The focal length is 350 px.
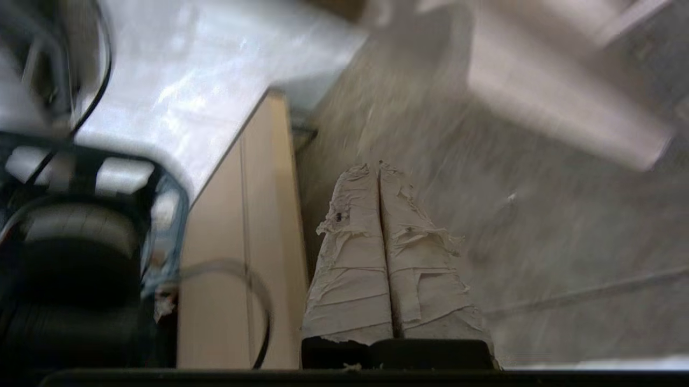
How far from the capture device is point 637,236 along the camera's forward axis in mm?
305

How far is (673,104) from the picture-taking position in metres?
0.288

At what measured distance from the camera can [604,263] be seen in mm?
335

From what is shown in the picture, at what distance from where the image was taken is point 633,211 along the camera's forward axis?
1.001 ft

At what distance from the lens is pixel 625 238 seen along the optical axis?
0.313 m

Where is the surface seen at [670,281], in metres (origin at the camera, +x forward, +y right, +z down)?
(0.286, 0.266, 0.071)

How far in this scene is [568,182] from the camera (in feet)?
1.171

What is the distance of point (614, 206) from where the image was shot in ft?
1.046

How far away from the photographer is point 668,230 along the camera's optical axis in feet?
0.937

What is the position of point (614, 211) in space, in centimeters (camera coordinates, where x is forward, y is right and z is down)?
(31.9, 24.6, 1.4)

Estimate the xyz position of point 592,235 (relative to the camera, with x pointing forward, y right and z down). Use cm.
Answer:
(34.0, 24.0, 3.9)

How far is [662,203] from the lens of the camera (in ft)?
0.947
